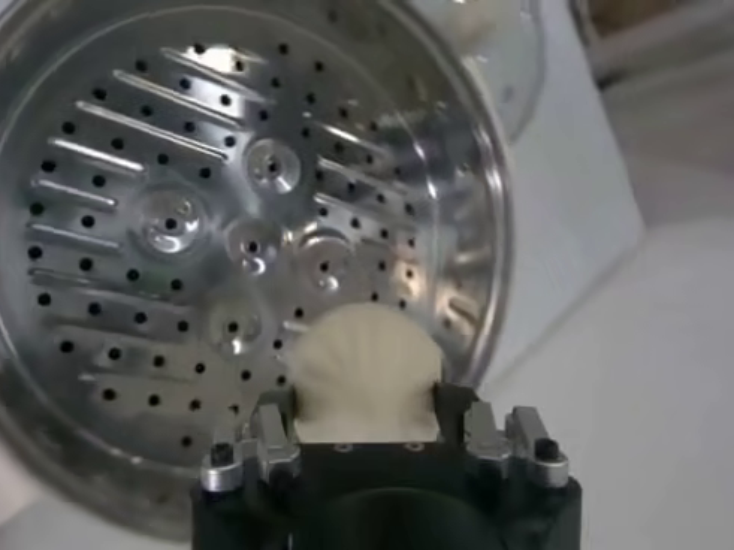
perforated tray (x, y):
column 163, row 254
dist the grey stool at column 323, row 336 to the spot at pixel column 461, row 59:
not in the image
